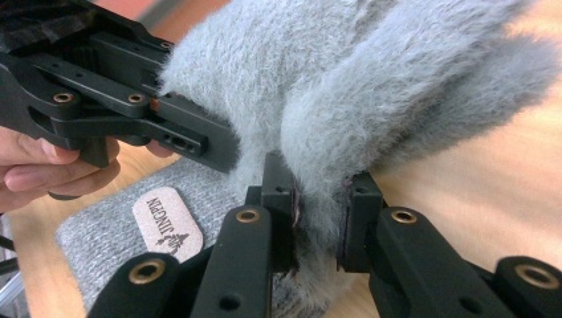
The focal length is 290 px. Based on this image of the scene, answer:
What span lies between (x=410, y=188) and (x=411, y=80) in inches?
4.76

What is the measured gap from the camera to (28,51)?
4.44 inches

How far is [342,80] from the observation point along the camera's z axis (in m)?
0.08

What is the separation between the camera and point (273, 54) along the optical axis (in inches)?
3.40

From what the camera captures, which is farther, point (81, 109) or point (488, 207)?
point (488, 207)

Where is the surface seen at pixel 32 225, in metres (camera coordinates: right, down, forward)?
(-0.249, 0.068, 0.287)

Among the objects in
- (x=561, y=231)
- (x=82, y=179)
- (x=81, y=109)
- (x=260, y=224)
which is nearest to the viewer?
(x=260, y=224)

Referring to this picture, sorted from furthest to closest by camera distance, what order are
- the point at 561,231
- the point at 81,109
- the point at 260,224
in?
the point at 561,231
the point at 81,109
the point at 260,224

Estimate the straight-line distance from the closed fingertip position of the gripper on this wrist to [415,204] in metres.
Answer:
0.09

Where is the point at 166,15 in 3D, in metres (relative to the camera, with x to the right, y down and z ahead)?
(-0.101, -0.127, 0.254)

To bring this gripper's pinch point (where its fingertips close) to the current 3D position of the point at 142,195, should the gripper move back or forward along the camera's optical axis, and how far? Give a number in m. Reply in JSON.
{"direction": "forward", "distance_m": 0.043}

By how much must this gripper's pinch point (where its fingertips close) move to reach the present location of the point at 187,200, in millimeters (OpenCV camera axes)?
(-57, 15, 37)

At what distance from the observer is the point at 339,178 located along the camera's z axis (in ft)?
0.27

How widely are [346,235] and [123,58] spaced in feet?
0.43

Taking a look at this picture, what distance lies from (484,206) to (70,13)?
22.9 cm

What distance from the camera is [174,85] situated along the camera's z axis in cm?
11.9

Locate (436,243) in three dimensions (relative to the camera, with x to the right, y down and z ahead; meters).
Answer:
(0.034, 0.018, 0.062)

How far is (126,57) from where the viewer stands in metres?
0.14

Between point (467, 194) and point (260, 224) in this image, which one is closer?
point (260, 224)

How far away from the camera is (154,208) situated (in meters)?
0.15

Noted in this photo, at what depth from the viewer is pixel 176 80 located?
116 mm

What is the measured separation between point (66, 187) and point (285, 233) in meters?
0.16

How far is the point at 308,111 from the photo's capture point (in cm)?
8.2

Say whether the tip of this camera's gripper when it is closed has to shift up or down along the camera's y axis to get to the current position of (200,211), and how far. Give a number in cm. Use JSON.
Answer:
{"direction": "down", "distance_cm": 1.9}

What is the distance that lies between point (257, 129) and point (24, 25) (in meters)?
0.11

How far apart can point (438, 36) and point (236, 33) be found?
0.209 ft

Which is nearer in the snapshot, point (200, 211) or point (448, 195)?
point (200, 211)
